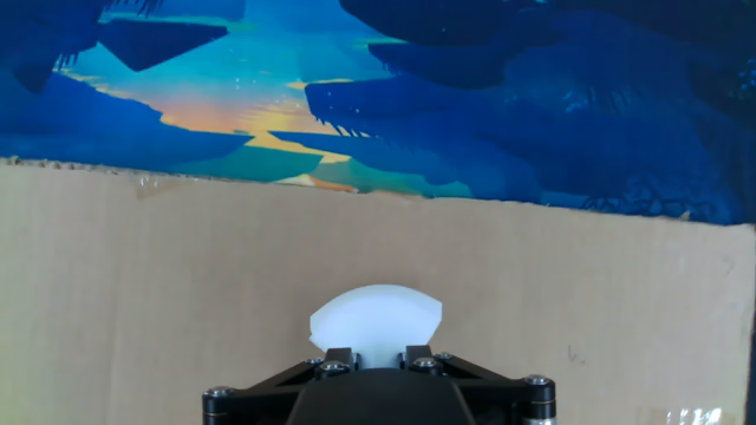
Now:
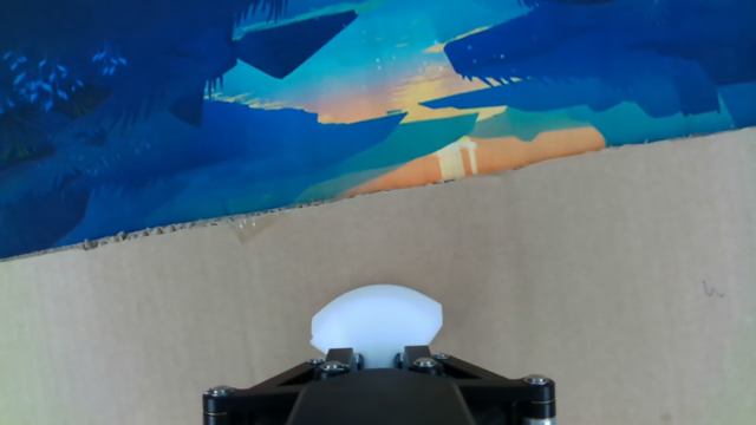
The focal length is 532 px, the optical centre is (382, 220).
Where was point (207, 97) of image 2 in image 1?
[56, 70]
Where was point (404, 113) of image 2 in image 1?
[251, 137]
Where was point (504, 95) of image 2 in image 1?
[351, 146]
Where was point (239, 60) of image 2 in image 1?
[99, 43]
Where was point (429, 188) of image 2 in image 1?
[255, 215]
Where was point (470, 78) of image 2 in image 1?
[323, 122]
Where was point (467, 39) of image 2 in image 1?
[328, 85]
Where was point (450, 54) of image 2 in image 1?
[309, 95]
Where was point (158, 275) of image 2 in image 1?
out of view
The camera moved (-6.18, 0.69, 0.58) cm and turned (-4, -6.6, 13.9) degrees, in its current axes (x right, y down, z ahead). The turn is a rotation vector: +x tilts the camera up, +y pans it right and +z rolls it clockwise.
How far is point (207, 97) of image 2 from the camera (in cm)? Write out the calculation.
In image 1: (56, 70)
Lens distortion: small
With the camera's turn undone = (56, 70) rotated by (4, 6.6, -13.9) degrees = (101, 113)
Disparity in x = 101 − 207 = -106 px
Pixels from centre = 101 − 382 = -281 px
Depth = (focal length × move right − pixels from centre × move ahead) ÷ disparity = (532 × (-6.18) − (-281) × 0.58) ÷ (-106) = (-3287.76 − (-162.98)) ÷ (-106) = -3124.78 ÷ (-106) = 29.5 cm
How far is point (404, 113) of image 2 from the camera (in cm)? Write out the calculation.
In image 1: (251, 137)
Lens distortion: small
With the camera's turn undone = (251, 137) rotated by (4, 6.6, -13.9) degrees = (293, 128)
Disparity in x = 293 − 404 = -111 px
Pixels from centre = 293 − 382 = -89 px
Depth = (focal length × move right − pixels from centre × move ahead) ÷ disparity = (532 × (-6.18) − (-89) × 0.58) ÷ (-111) = (-3287.76 − (-51.62)) ÷ (-111) = -3236.14 ÷ (-111) = 29.2 cm
